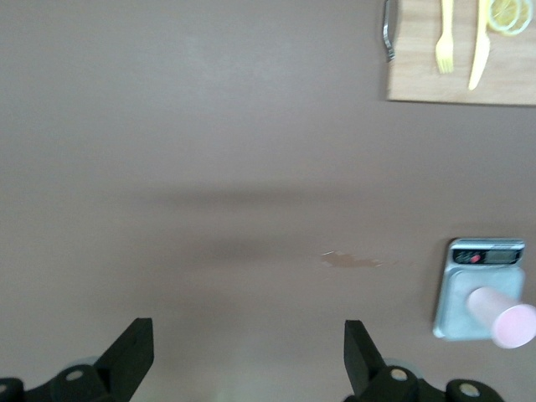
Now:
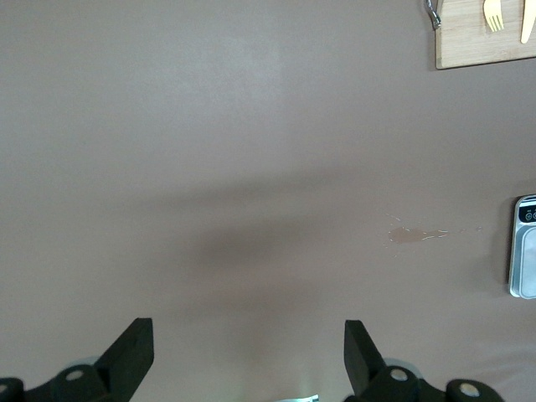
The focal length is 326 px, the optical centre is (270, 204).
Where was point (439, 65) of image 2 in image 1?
[388, 97]
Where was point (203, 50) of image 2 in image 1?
[153, 43]
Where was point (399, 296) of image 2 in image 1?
[325, 320]
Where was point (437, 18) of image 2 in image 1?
[391, 51]
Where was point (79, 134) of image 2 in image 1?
[11, 106]
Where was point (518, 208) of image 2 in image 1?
[452, 249]
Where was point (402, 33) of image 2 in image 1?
[355, 59]
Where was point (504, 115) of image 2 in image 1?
[447, 155]
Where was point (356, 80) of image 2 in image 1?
[304, 98]
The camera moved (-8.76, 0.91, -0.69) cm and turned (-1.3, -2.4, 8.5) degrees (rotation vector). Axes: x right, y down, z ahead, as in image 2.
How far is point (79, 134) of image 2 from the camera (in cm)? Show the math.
In image 1: (11, 106)
Lens distortion: small
With the camera's turn undone = (11, 106) rotated by (1.3, 2.4, -8.5) degrees = (19, 139)
Parallax in x = 19 - 79 = -60 px
Pixels from centre = 19 - 270 = -251 px
Depth = (focal length · move right - pixels from centre · move ahead) / parallax = (326 · (-8.76) - (-251) · (-0.69)) / (-60) = (-2855.76 - 173.19) / (-60) = -3028.95 / (-60) = 50.5 cm
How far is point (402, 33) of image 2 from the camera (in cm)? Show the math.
In image 1: (355, 59)
Lens distortion: small
With the camera's turn undone = (355, 59) rotated by (1.3, 2.4, -8.5) degrees = (347, 36)
Parallax in x = 347 - 402 = -55 px
Pixels from centre = 347 - 270 = 77 px
Depth = (focal length · move right - pixels from centre · move ahead) / parallax = (326 · (-8.76) - 77 · (-0.69)) / (-55) = (-2855.76 - (-53.13)) / (-55) = -2802.63 / (-55) = 51.0 cm
